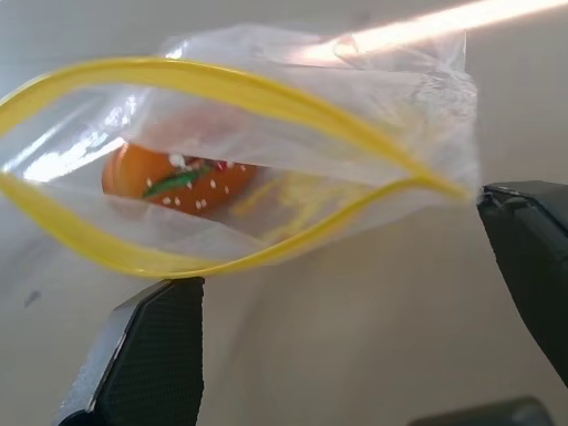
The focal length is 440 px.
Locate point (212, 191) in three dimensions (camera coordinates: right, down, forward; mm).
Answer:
(-27, -8, 168)

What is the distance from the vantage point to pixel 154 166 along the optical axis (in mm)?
176

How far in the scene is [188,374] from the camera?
0.088m

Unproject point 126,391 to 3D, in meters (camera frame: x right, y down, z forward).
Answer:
(-0.024, 0.028, 0.068)

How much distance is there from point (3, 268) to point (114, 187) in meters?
0.075

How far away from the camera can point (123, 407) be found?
6.6 centimetres

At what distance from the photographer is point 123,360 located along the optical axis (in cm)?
7.0

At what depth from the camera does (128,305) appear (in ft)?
0.275

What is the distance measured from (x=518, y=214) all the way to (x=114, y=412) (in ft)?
0.243

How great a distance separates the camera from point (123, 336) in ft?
0.242

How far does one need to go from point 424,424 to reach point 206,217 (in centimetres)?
12.4

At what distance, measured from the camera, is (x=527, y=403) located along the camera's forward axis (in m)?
0.053

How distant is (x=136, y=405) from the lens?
0.226ft

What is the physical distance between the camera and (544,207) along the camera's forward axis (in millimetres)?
73

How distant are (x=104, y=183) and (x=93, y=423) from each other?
13.6 cm

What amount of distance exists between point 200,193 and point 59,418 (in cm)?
11.0

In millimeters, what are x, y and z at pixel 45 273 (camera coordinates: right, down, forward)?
(-106, 27, 195)
